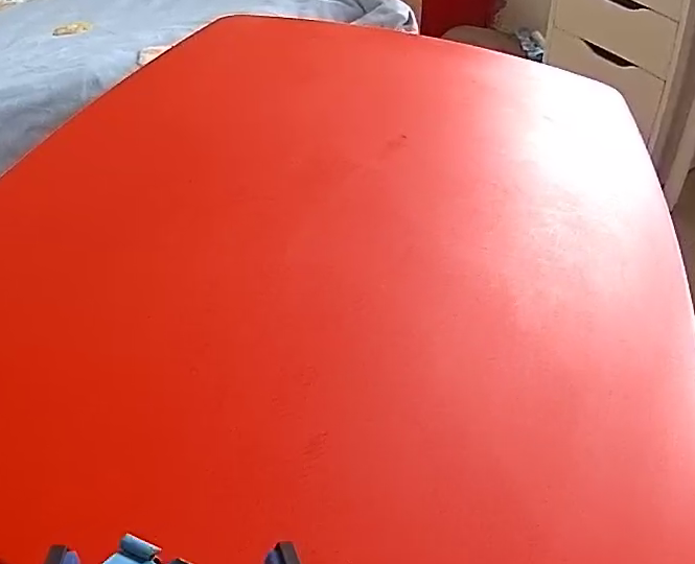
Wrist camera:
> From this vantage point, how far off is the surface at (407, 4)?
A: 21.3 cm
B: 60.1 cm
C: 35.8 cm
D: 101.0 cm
D
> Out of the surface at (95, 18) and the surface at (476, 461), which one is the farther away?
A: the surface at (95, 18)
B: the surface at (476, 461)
A
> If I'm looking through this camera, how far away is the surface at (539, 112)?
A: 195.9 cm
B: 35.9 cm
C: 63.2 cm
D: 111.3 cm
C
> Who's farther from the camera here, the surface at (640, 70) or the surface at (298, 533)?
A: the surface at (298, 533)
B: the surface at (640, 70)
B
